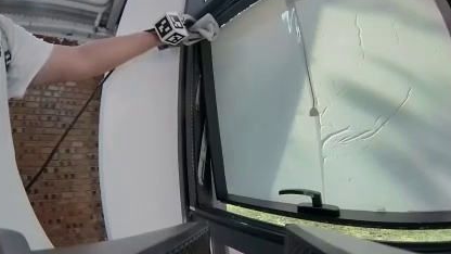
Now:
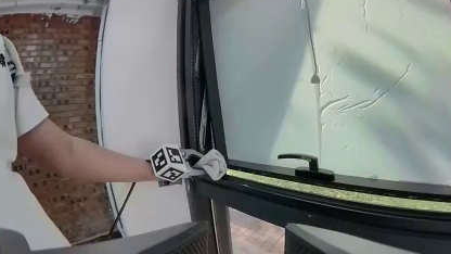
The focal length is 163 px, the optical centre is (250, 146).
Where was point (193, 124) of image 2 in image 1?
[192, 158]
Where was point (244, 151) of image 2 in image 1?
[244, 187]
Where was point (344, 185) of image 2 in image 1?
[350, 220]
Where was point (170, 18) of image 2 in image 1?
[173, 54]
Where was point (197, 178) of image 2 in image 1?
[195, 214]
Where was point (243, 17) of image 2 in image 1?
[242, 53]
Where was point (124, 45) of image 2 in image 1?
[127, 77]
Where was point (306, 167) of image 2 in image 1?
[309, 203]
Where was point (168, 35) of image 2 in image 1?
[171, 69]
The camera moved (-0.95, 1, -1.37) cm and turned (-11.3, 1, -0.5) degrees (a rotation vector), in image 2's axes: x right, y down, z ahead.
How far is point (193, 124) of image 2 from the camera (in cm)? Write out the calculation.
In image 1: (192, 158)
Lens distortion: small
Corrected for the turn = (192, 158) rotated by (11.3, -1, 0.5) degrees = (188, 125)
Disparity in x = 188 - 193 = -5 px, too small to triangulate
Estimated depth ≈ 55.7 cm
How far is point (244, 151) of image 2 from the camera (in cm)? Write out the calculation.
In image 1: (244, 187)
Lens distortion: small
Corrected for the turn = (244, 187) rotated by (11.3, -1, 0.5) degrees = (241, 154)
Disparity in x = 241 - 244 = -3 px, too small to triangulate
Estimated depth ≈ 61.3 cm
